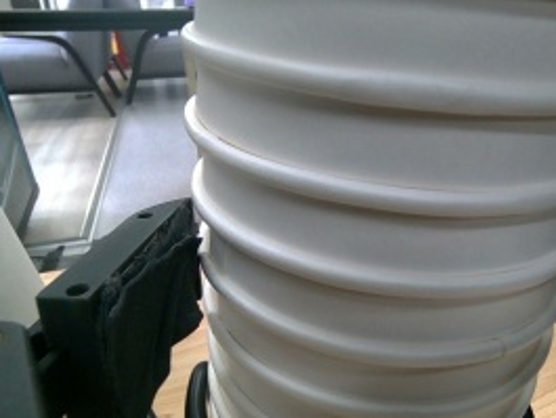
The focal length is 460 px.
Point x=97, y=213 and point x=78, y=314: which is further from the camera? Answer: My answer is point x=97, y=213.
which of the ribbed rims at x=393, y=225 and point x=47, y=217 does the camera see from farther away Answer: It would be point x=47, y=217.
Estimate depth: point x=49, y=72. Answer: About 293.7 cm from the camera.
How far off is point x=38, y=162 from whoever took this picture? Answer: About 244.4 cm.
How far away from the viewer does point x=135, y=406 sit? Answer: Depth: 7.5 cm.
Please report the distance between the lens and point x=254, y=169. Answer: Estimated at 6.3 cm.
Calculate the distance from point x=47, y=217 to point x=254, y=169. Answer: approx 206.8 cm
